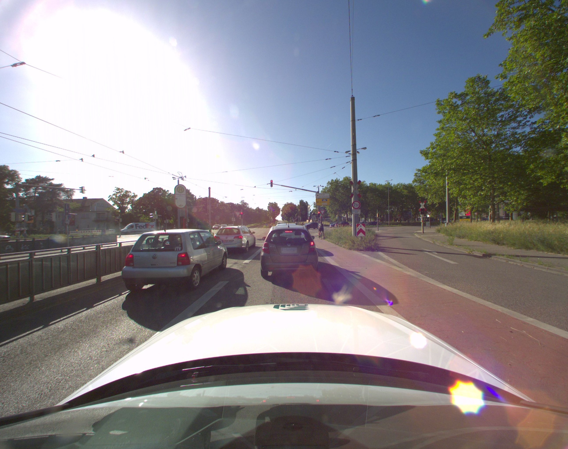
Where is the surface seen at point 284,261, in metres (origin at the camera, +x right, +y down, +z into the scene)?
(-0.11, 1.02, 5.74)

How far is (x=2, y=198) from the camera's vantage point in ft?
181

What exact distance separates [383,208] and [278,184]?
2403 inches

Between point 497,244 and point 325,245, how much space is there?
9.71 metres

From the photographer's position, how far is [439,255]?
10104 millimetres

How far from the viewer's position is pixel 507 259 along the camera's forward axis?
27.8ft

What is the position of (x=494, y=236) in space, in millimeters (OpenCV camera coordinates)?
(12029, 761, 12388)

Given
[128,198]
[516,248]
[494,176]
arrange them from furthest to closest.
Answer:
1. [128,198]
2. [494,176]
3. [516,248]

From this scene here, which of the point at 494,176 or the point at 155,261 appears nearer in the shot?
the point at 155,261

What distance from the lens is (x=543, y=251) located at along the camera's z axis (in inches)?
368

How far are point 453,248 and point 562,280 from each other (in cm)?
758

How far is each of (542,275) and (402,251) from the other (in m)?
5.54

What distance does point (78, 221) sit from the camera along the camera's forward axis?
64658 mm

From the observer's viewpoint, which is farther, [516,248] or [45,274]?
[516,248]

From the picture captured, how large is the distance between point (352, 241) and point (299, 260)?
27.2 ft

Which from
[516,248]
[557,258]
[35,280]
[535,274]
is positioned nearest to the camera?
[35,280]

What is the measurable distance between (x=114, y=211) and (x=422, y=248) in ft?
264

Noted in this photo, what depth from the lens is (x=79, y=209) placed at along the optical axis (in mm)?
75229

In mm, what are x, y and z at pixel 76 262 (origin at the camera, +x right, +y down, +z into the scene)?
(-5025, 932, 5057)

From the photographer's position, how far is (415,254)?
10251 millimetres

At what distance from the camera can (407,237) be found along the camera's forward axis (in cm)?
2145

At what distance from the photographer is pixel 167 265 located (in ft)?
15.8

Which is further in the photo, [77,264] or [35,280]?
[77,264]
